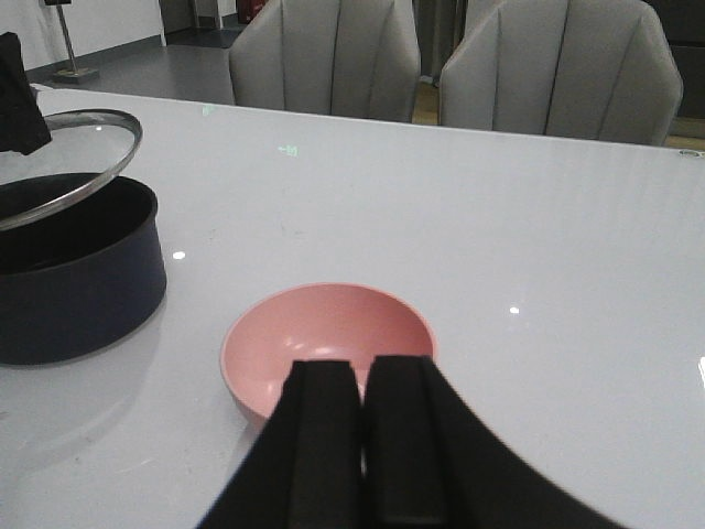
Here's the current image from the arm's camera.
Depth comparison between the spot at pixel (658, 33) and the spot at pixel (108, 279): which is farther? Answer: The spot at pixel (658, 33)
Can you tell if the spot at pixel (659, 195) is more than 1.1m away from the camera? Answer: No
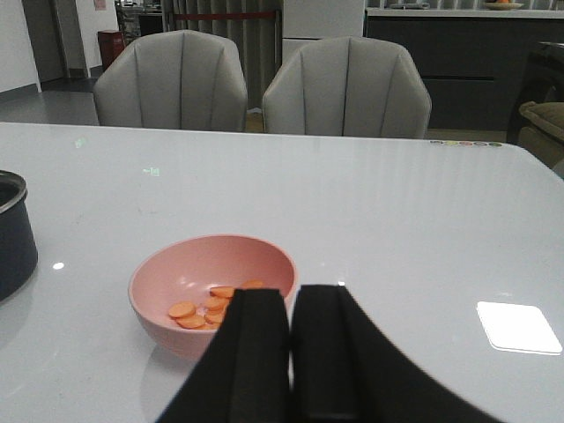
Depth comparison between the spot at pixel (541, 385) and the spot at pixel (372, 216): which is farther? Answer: The spot at pixel (372, 216)
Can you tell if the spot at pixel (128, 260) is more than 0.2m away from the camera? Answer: Yes
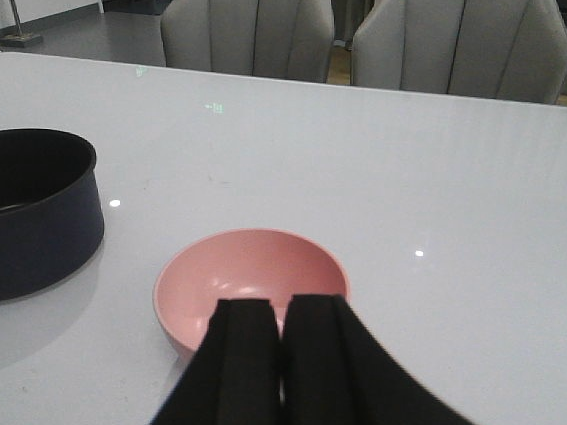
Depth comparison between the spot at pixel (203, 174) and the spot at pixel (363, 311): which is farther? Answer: The spot at pixel (203, 174)
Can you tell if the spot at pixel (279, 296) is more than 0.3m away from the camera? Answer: Yes
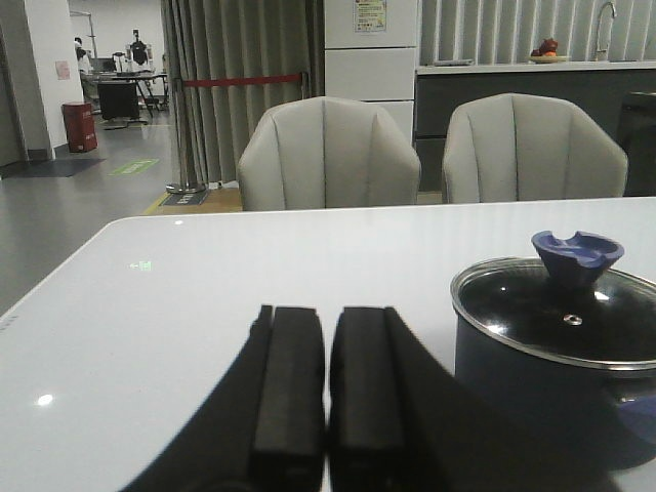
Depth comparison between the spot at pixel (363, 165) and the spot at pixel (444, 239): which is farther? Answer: The spot at pixel (363, 165)
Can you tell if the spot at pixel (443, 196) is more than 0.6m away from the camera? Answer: Yes
